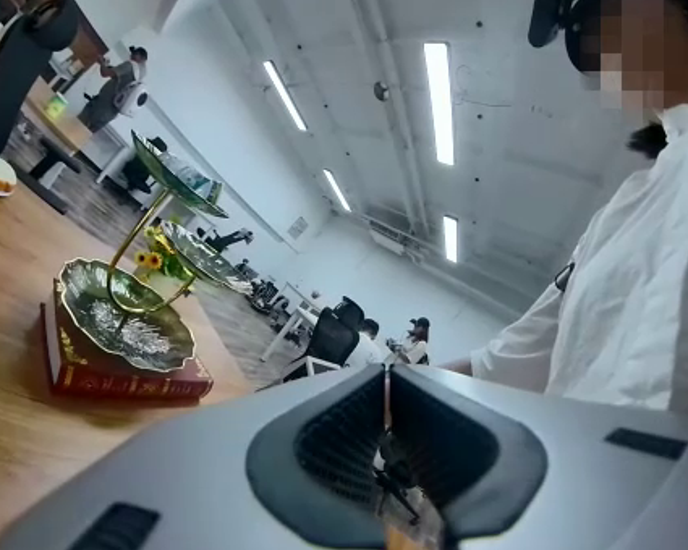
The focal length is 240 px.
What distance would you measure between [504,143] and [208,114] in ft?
15.660

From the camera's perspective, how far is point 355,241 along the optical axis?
5896 mm

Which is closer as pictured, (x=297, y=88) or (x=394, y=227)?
(x=297, y=88)

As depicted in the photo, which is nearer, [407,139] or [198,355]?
[198,355]

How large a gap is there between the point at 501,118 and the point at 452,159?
3.108 feet

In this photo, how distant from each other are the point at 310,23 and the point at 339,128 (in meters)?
1.853

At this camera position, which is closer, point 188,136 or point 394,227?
point 188,136

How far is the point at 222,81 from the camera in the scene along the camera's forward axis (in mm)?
3441

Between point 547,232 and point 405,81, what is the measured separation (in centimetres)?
304.5

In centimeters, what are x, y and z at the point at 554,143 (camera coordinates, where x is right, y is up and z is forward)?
(228.8, 143.0, 186.4)

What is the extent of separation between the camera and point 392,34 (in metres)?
1.992

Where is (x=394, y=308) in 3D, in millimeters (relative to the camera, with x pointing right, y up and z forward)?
(1043, -712, 5093)

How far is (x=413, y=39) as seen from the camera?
190.7 centimetres

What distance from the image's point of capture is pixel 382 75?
2429mm

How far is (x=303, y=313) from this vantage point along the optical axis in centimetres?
278.2

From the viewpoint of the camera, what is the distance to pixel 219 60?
3165 millimetres

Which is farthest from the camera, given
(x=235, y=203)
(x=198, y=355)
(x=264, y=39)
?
(x=235, y=203)

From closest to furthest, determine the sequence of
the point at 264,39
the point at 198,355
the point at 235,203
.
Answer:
1. the point at 198,355
2. the point at 264,39
3. the point at 235,203

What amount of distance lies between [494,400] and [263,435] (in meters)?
0.070

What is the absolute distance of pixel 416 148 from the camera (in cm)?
334.5

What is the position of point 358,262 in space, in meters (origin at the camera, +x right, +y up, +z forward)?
(0.332, 0.277, 5.653)

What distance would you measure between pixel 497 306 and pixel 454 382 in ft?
17.735

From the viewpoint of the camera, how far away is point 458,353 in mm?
4488
